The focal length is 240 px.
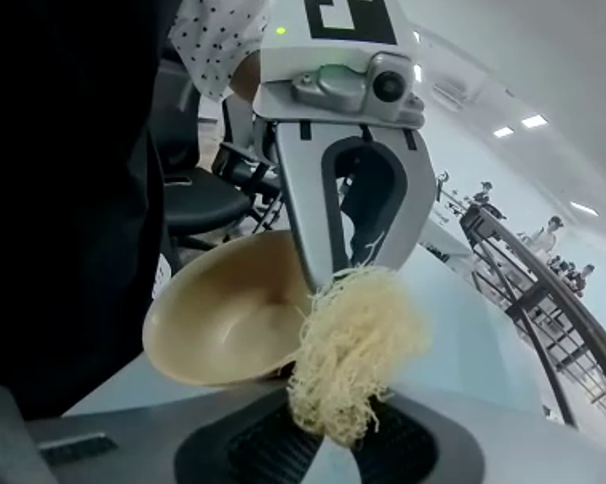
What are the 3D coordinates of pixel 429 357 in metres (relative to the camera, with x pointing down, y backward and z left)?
(0.242, -0.429, -0.259)

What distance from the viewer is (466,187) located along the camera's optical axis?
195.35 inches

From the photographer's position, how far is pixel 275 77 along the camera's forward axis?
129 mm

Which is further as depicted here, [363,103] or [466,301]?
[466,301]

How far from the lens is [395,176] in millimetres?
126

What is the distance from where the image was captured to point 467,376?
41.9cm

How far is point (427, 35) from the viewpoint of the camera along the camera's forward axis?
6.213 feet

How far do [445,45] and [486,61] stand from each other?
461 mm

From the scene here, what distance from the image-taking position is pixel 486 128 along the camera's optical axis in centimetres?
464.4

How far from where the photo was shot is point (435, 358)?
43.2 centimetres

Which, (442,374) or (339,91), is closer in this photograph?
(339,91)

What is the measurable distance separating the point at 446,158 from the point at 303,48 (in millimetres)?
6518

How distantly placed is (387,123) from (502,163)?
663.8 cm

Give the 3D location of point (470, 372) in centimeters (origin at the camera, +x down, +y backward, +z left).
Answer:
(30.6, -43.2, -38.2)

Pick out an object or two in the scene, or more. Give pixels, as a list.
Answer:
- bowl [227,318]

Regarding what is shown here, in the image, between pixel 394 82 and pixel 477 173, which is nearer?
pixel 394 82

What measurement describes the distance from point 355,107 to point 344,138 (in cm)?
2.0

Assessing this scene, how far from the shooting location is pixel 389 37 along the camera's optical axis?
0.367 feet
